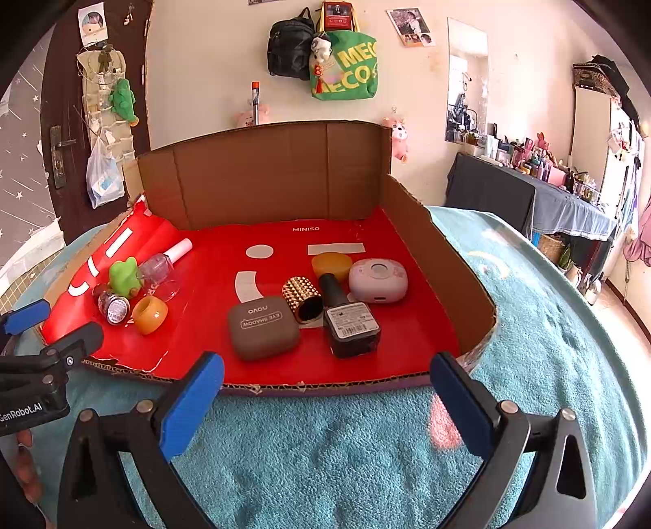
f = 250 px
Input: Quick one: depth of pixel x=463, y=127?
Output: Depth: 112.1 cm.
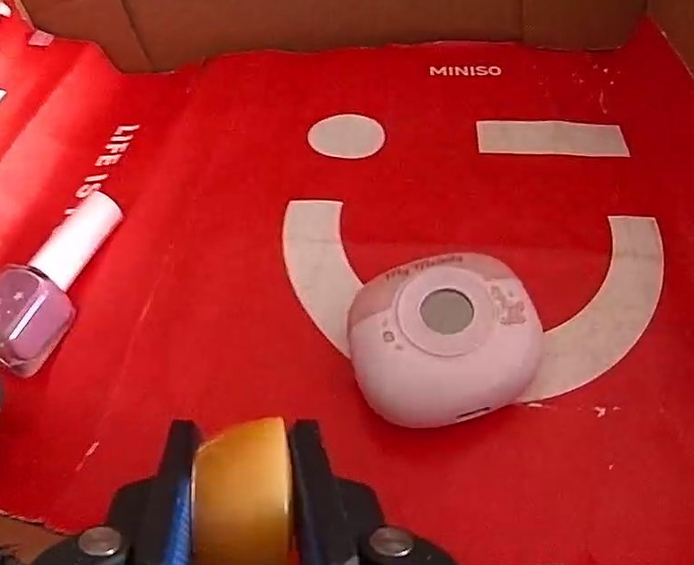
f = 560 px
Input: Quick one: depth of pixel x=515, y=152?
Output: Depth: 21.2 cm.
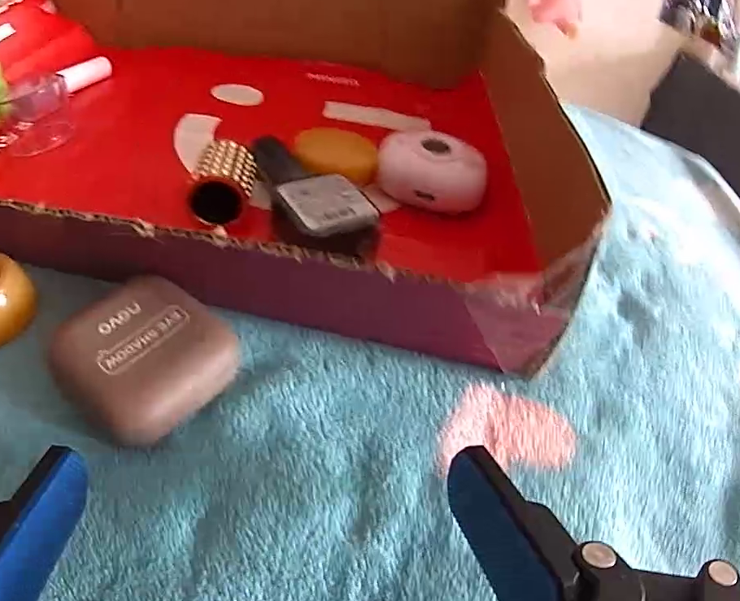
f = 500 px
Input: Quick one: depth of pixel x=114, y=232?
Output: Depth: 12.7 cm.
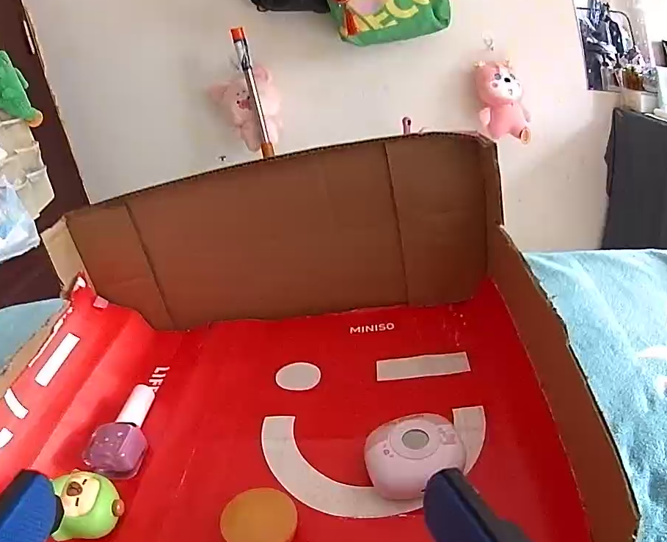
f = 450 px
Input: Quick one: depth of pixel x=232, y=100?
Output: Depth: 122.0 cm.
